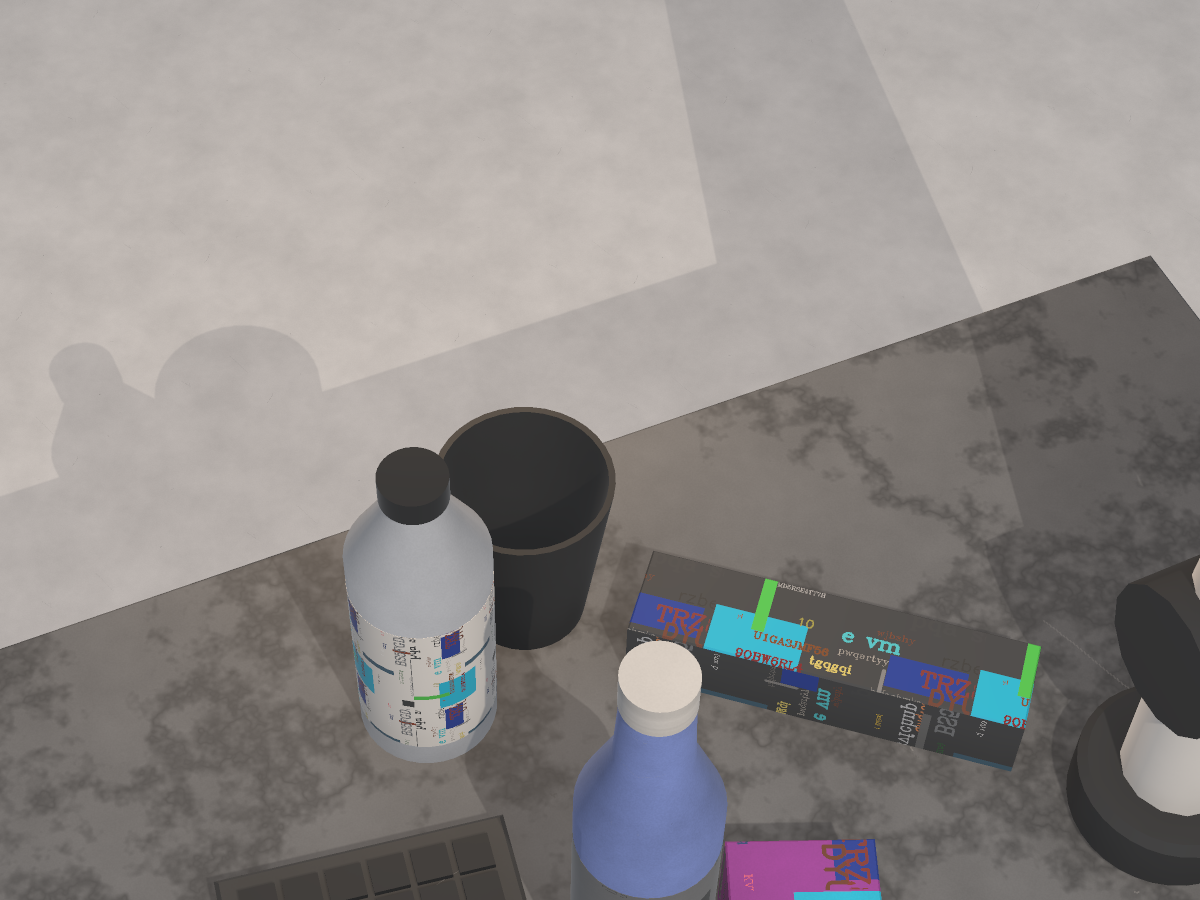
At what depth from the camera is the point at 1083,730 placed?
106.1cm

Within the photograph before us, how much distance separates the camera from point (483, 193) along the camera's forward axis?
2.12 metres

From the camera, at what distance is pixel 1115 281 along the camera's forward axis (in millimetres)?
1264

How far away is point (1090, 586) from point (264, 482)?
0.93 metres

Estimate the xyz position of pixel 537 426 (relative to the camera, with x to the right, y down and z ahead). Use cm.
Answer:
(-2.9, -1.1, 108.5)

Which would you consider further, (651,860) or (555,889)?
(555,889)

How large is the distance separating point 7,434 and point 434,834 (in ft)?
3.32

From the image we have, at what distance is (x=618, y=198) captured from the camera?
83.46 inches

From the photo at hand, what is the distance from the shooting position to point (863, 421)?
1.20 metres

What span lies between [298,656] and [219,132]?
44.68 inches

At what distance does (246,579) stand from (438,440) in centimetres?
81.9

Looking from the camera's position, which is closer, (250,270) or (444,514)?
(444,514)

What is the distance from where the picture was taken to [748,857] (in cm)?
99.4

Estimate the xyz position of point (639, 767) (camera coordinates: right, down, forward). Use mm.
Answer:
(14, 117, 865)

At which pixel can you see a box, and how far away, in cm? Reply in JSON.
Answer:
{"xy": [841, 660], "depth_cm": 107.0}

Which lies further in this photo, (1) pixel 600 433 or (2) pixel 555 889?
(1) pixel 600 433

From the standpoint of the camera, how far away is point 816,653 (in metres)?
1.07

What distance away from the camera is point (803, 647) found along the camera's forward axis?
1074mm
